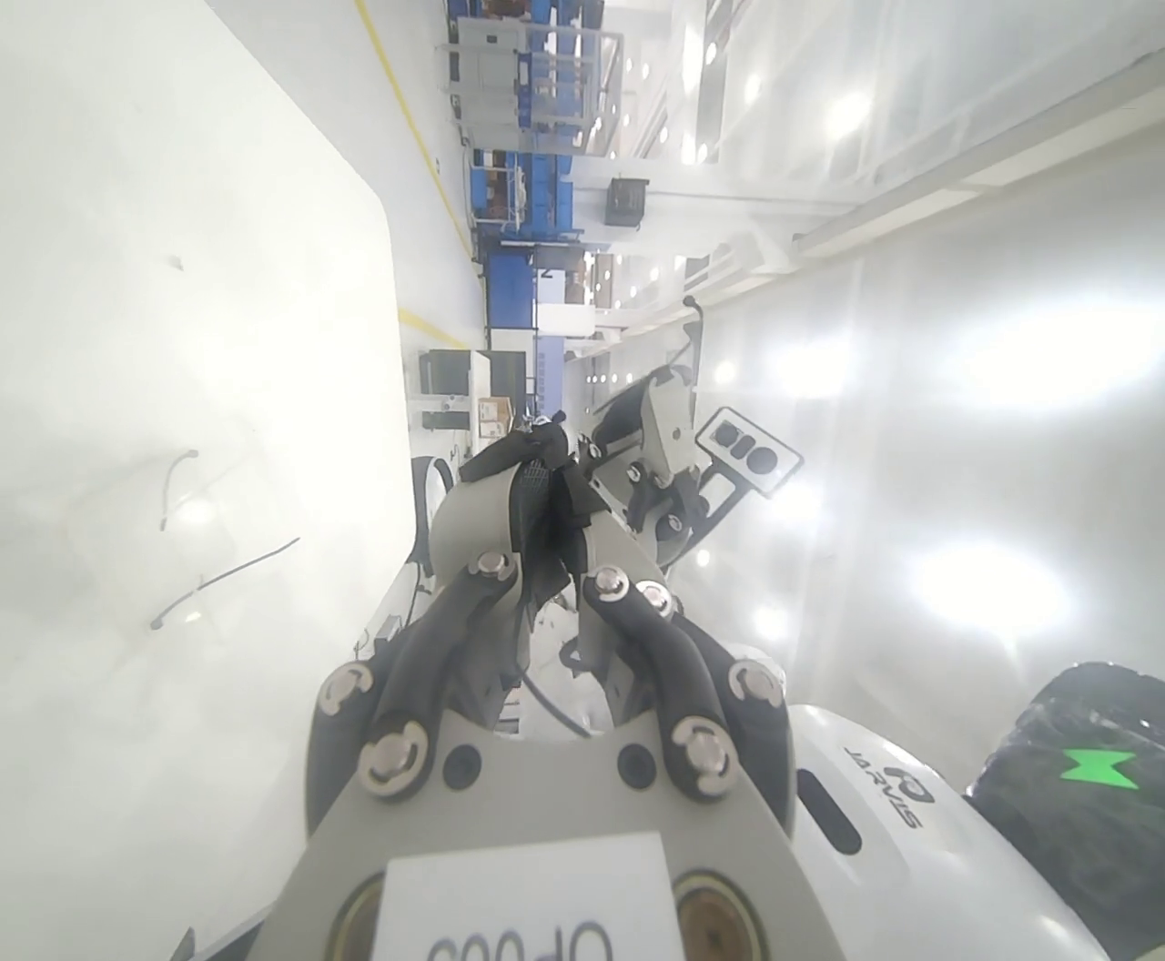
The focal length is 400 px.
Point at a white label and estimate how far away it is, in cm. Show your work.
Position in the image: (596, 899)
Opposite edges: (383, 896), (672, 896)
Apparent size = 672 - 383 = 289 px
Actual size ≈ 3.5 cm
Distance from the camera = focal length × actual size / apparent size = 400 × 3.5 / 289 = 4.8 cm
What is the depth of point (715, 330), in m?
6.304
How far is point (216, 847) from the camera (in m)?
0.292
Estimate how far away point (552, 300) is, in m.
6.161
